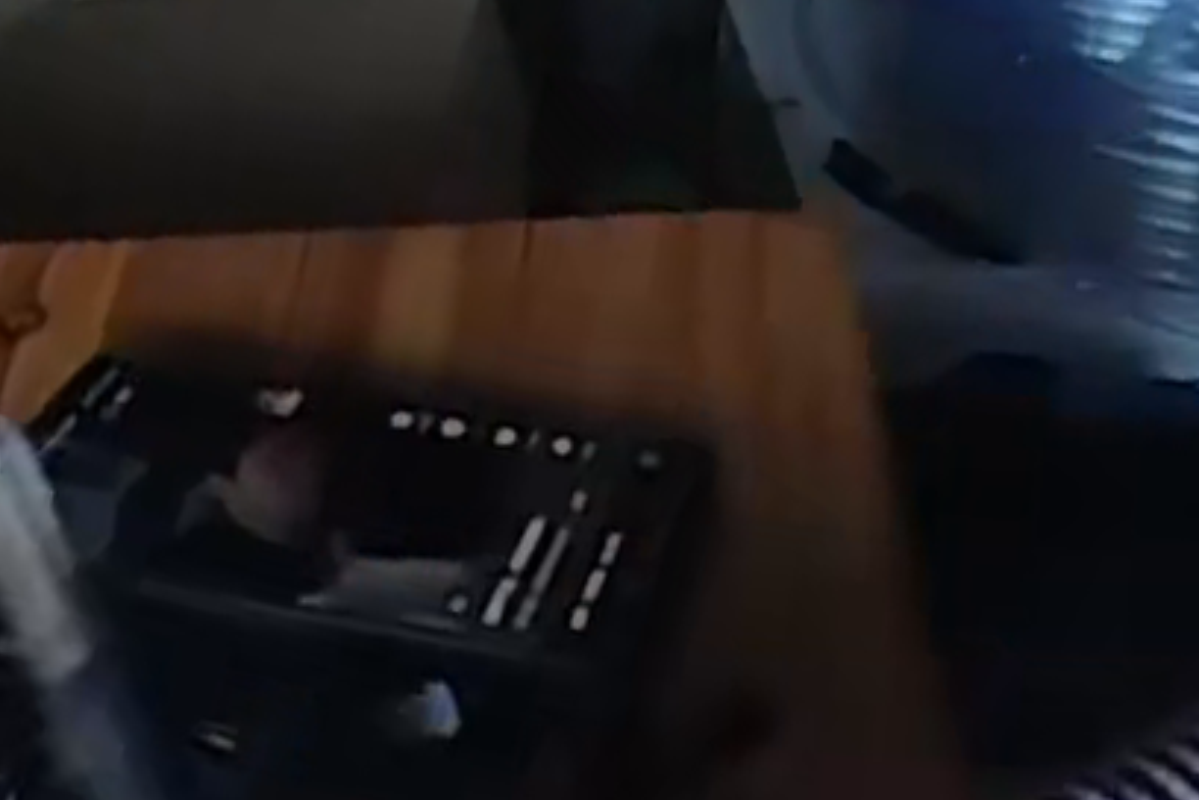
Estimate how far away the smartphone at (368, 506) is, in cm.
45.3
